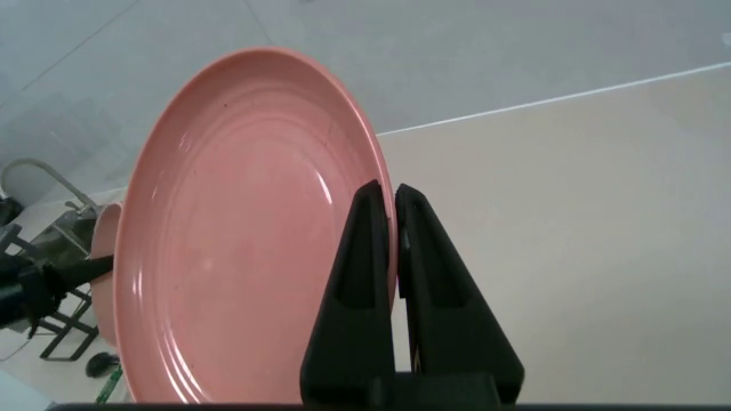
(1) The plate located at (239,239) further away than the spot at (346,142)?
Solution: Yes.
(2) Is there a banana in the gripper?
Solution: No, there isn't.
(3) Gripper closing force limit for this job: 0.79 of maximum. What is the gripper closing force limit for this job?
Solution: The gripper closing force limit is 0.79 of maximum.
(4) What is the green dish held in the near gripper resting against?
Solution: The dish held in the near gripper is pink, not green, and it is gripped between two black fingers.
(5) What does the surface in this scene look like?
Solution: It is a smooth, pale beige countertop that meets a grey wall.
